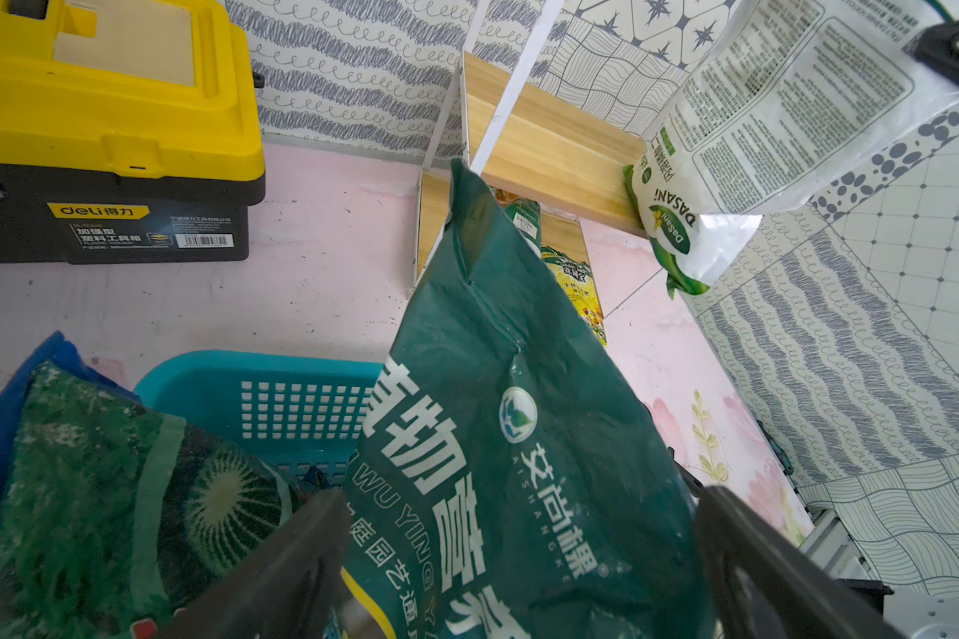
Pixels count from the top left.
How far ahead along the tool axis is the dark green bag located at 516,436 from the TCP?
0.03 m forward.
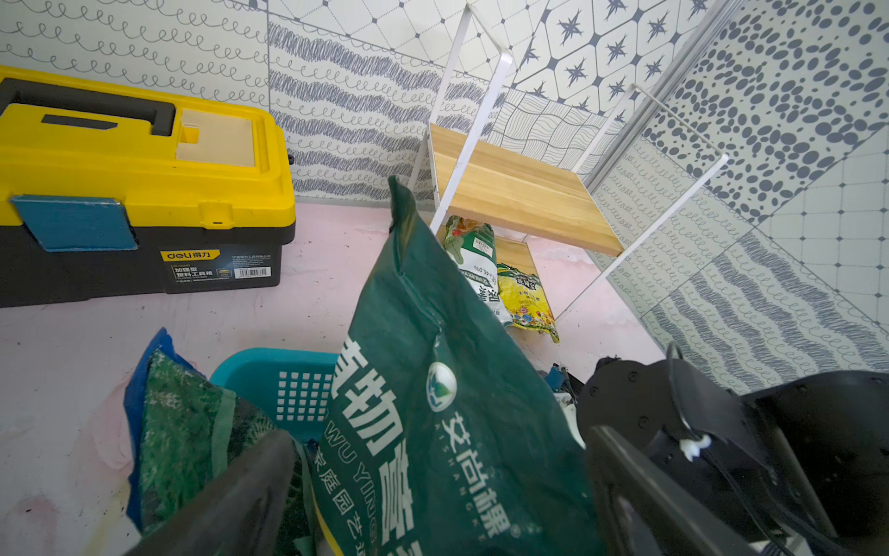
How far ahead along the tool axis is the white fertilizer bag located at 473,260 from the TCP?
0.40 m forward.
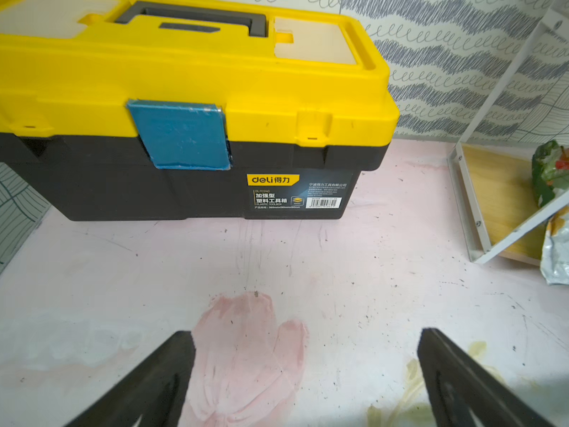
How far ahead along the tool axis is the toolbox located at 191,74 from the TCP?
0.13 m forward.
